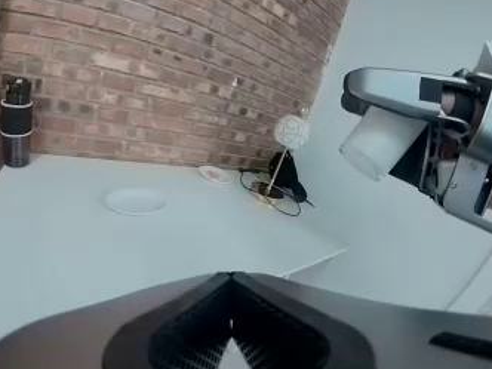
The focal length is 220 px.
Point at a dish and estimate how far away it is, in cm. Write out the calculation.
Position in the image: (138, 202)
Opposite edges: (105, 200), (165, 200)
Apparent size = 165 - 105 = 60 px
Physical size: about 16.7 cm
Distance = focal length * physical size / apparent size = 220 * 16.7 / 60 = 61.2 cm
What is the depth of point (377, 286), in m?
0.85
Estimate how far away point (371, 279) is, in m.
0.88
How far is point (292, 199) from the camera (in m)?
0.99
